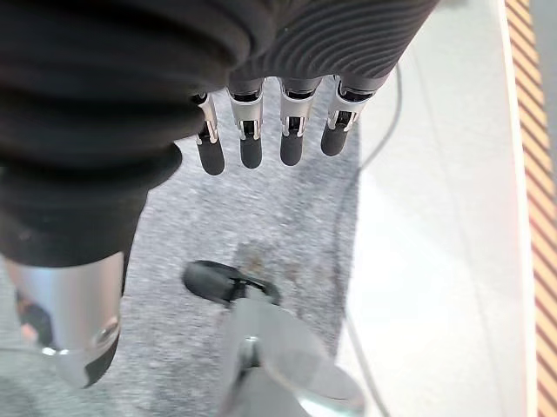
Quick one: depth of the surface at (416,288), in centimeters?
~59.8 centimeters

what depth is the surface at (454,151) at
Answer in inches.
~26.3 inches

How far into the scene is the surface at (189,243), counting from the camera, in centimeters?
~52.8 centimeters

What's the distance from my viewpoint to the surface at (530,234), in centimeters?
~66.4 centimeters

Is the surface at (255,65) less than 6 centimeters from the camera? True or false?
false

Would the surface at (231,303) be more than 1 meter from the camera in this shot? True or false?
false

